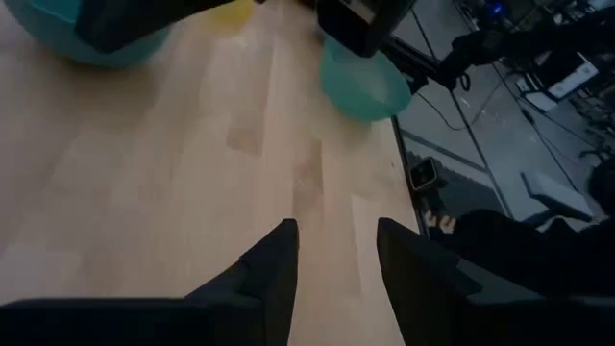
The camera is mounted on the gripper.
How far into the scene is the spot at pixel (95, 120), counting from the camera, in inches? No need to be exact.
11 inches
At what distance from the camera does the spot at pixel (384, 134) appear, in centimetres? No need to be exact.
55 centimetres
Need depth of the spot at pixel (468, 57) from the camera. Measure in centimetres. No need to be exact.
82 centimetres
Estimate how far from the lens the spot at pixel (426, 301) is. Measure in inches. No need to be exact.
3 inches
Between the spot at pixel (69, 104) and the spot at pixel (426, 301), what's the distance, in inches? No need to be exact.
14 inches
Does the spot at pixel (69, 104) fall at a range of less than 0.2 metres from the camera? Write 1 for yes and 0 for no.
0
